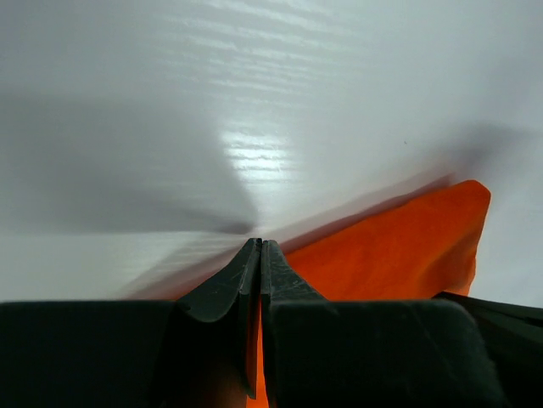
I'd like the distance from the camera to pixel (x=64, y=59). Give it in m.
I'd estimate 0.090 meters.
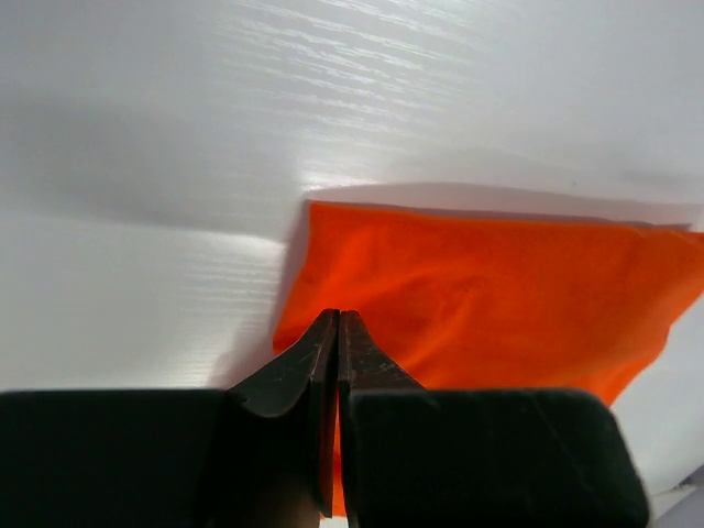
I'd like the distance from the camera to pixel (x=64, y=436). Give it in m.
I'd estimate 0.032 meters.
